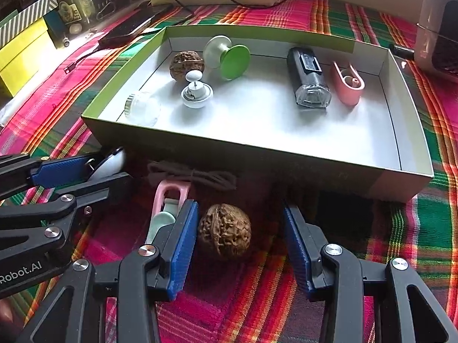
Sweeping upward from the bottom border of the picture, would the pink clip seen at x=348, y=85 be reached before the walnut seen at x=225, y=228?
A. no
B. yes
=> A
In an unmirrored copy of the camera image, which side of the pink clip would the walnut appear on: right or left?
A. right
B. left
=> B
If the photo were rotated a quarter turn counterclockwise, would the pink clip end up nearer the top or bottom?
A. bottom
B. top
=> B
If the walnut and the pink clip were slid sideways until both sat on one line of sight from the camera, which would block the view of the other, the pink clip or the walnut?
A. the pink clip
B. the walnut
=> B
